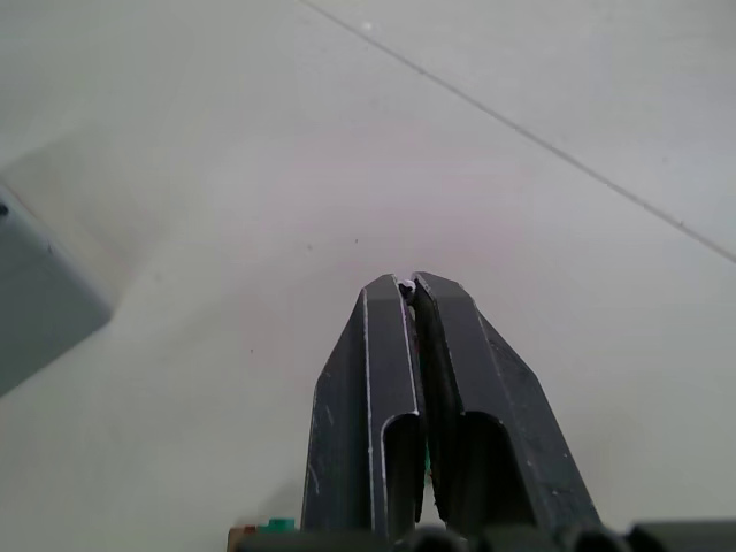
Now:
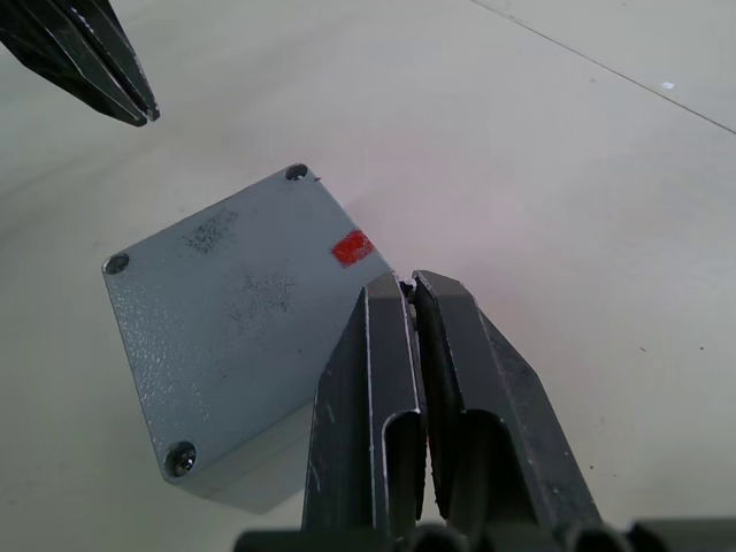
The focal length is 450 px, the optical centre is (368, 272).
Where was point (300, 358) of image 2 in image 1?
out of view
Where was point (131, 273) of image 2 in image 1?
out of view
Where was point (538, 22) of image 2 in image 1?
out of view
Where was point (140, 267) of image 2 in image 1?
out of view
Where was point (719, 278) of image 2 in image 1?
[416, 187]
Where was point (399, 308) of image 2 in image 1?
on the gripper
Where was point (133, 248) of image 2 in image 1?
out of view
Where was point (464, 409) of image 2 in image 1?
on the gripper
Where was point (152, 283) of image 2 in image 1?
out of view
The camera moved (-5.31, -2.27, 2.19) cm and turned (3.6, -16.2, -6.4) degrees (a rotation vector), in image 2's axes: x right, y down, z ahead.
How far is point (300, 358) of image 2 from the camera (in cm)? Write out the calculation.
In image 1: out of view, so can't triangulate
Depth ~ 10.8 cm
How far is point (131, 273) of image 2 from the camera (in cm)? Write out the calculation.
In image 1: out of view, so can't triangulate
Depth ~ 13.0 cm
